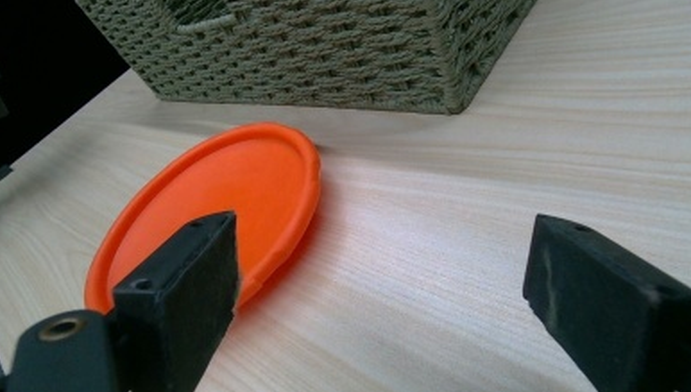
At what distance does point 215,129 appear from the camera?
338mm

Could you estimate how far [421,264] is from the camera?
0.16m

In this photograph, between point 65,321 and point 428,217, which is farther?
point 428,217

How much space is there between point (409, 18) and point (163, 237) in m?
0.19

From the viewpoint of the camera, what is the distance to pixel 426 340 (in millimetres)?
142

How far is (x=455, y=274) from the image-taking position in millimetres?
154

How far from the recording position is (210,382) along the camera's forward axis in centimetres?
16.8

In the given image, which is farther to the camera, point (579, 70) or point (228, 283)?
point (579, 70)

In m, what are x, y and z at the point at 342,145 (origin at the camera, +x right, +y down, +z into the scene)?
(-0.002, -0.031, 0.244)

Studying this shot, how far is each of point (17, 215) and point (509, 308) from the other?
48.9 centimetres

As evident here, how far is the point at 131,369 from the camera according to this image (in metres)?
0.06

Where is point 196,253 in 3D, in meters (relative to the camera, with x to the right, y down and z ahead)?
(-0.029, 0.011, 0.076)

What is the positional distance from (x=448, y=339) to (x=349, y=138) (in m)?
0.14

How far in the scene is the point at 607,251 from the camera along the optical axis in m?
0.07

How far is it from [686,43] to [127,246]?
0.33 meters

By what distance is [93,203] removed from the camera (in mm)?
346

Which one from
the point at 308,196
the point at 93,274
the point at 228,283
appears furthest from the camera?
the point at 93,274

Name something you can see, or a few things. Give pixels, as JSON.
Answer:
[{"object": "plate", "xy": [224, 204]}]
